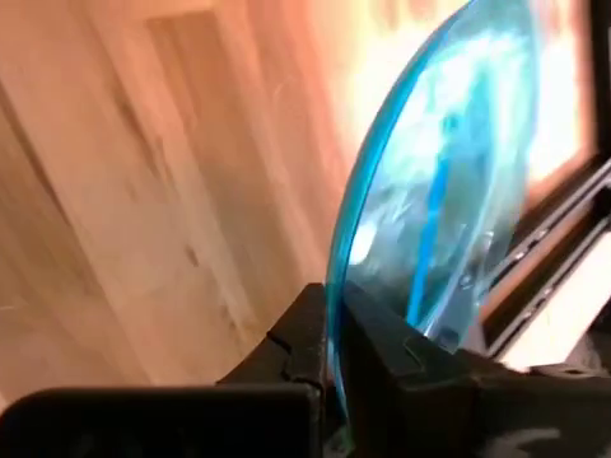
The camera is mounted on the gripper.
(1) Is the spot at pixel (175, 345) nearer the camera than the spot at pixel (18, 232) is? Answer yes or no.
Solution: no
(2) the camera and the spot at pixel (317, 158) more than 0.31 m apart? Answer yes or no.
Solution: no
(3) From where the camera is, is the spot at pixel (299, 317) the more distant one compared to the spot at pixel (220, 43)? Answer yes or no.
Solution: no
